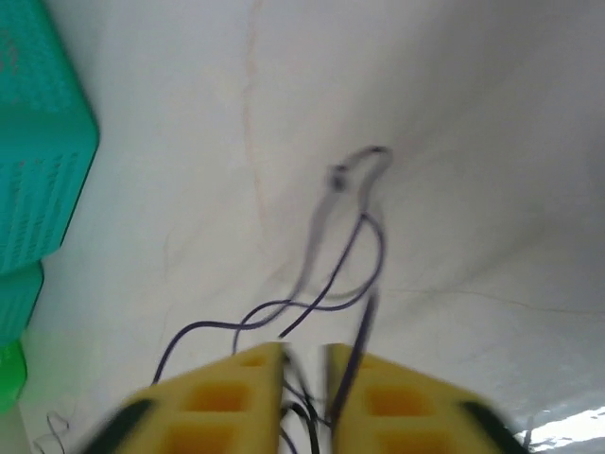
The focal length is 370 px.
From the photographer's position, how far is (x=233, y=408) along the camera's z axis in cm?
7.3

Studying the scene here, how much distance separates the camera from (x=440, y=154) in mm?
129

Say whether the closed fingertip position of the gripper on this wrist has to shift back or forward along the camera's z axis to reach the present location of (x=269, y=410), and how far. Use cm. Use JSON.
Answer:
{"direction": "back", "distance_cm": 3.1}

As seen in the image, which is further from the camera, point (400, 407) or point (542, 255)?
point (542, 255)

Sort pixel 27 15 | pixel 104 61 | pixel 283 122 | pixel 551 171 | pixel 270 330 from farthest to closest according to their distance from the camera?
pixel 27 15, pixel 104 61, pixel 270 330, pixel 283 122, pixel 551 171

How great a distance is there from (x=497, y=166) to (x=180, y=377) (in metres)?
0.109

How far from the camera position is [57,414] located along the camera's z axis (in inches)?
20.52

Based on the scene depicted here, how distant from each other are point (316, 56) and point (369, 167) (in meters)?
0.054

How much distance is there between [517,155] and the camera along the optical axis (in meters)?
0.113

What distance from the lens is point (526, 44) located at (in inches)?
4.26

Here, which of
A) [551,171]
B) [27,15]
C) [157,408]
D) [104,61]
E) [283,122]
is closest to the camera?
[157,408]

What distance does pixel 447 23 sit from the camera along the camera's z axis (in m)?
0.121

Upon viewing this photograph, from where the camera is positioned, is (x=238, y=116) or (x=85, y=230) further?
(x=85, y=230)

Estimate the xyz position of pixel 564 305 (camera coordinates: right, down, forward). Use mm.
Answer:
(79, 23, 110)

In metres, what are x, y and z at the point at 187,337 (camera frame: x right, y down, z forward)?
(-0.078, 0.076, 0.256)

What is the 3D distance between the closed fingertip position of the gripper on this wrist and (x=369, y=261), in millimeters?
68

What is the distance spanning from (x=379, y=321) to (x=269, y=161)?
9.1 centimetres

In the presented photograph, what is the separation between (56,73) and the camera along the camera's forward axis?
0.295 meters

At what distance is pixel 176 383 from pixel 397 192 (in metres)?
0.103

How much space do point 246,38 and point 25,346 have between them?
65.7 cm

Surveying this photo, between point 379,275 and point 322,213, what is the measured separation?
37 mm

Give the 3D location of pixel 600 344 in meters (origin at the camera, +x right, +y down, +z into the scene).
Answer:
(0.086, 0.034, 0.106)

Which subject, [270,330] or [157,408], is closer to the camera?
[157,408]

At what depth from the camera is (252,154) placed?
0.623 ft

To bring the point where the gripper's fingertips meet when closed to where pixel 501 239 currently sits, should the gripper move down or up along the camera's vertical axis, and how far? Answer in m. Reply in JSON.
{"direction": "up", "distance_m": 0.030}

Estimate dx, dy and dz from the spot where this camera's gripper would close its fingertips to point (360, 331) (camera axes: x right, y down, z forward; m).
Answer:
(0.024, 0.011, 0.066)

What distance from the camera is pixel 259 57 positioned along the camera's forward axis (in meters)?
0.178
